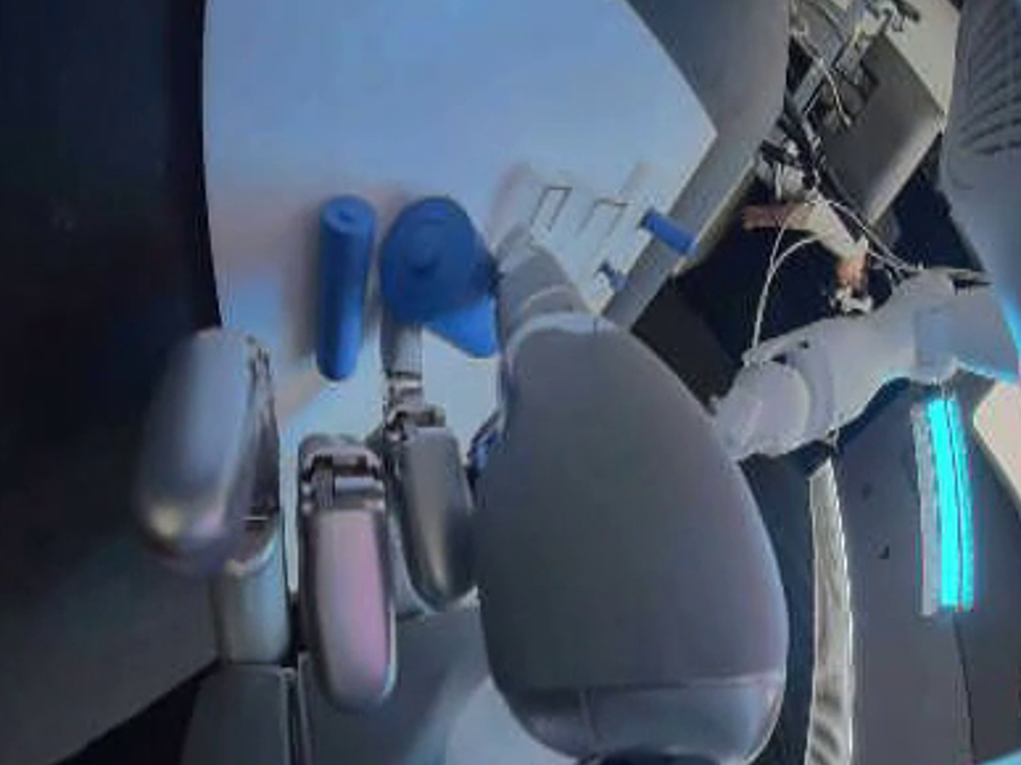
(1) What's the overall length of the blue cylinder? Tell me briefly.
Solution: Roughly 0.047 m at its longest.
